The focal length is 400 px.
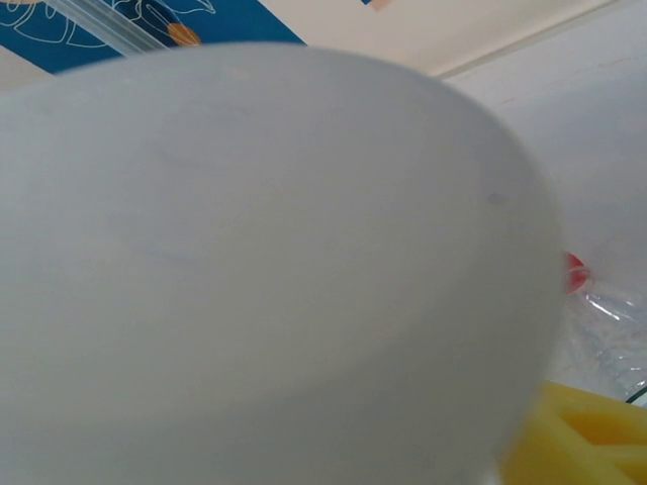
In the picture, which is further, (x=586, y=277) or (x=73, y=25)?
(x=73, y=25)

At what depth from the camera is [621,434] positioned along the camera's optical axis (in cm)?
6.4

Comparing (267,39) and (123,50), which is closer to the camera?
(267,39)

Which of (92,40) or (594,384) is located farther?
(92,40)

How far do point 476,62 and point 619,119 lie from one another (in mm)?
215

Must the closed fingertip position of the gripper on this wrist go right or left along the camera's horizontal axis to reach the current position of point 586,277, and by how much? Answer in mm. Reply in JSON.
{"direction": "right", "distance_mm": 191}

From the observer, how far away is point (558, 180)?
340mm

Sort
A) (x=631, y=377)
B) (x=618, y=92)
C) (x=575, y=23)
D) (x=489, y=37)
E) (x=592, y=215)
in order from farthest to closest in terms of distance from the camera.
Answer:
(x=489, y=37) → (x=575, y=23) → (x=618, y=92) → (x=592, y=215) → (x=631, y=377)

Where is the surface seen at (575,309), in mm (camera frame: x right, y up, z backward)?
(186, -49, -288)

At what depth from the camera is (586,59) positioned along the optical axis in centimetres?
37.0

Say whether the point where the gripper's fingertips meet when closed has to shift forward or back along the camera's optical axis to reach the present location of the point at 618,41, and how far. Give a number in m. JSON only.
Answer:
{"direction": "forward", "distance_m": 0.259}

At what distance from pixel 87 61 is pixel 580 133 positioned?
726 mm

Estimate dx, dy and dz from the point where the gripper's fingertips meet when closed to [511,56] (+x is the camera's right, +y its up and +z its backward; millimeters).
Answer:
(213, 244, -351)

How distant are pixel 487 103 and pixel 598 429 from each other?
1.441 ft

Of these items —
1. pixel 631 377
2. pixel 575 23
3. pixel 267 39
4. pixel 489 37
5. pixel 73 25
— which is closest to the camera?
pixel 631 377

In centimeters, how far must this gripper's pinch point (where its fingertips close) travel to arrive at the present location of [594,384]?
25.2

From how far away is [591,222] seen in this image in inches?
12.01

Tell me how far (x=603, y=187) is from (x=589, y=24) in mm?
188

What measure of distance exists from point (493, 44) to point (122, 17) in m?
0.594

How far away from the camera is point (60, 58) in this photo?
63.6cm

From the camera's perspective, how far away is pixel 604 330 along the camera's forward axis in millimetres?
269

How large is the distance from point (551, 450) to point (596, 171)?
0.333m

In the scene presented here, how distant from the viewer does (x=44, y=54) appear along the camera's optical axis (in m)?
0.624

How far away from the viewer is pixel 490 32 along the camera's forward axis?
468 millimetres

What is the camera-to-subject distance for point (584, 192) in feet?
1.046

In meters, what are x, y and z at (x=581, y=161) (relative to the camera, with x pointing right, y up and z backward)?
(0.219, 0.069, -0.331)

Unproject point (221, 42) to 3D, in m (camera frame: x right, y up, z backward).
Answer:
(-0.163, 0.328, -0.647)
